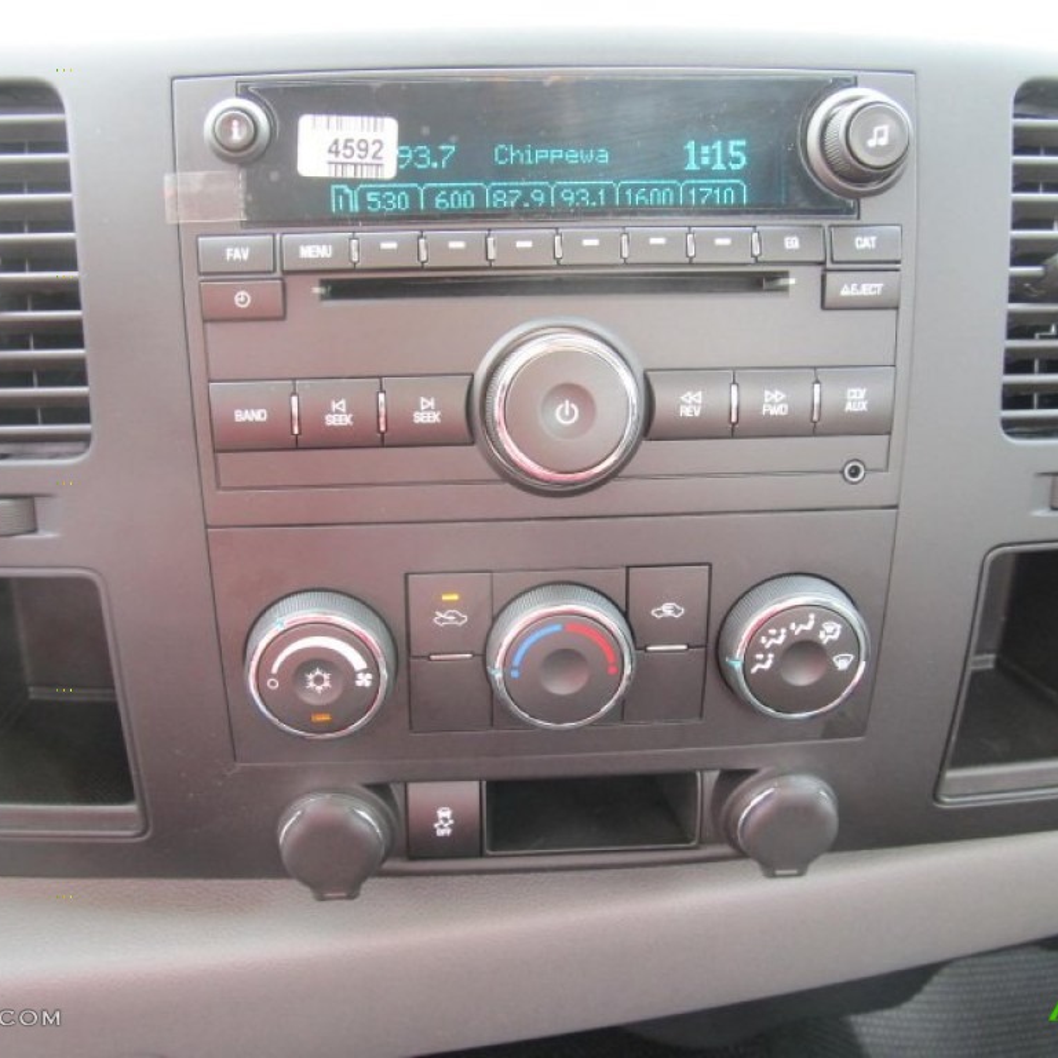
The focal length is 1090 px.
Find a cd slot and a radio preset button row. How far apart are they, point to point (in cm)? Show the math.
Cd slot: at (550, 287), depth ≈ 29.0 cm
Radio preset button row: at (553, 247), depth ≈ 28.4 cm
Difference in the image plane ≈ 0.9 cm
Depth difference = 29.0 - 28.4 = 0.6 cm
Distance = √(difference in the image plane² + depth difference²) = √(0.9² + 0.6²) = 1.1 cm
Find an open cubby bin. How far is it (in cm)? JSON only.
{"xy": [7, 701], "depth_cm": 37.4}
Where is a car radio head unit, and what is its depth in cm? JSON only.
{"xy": [528, 148], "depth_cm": 28.4}
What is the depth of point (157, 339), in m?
0.288
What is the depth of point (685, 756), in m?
0.326
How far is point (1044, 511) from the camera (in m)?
0.324
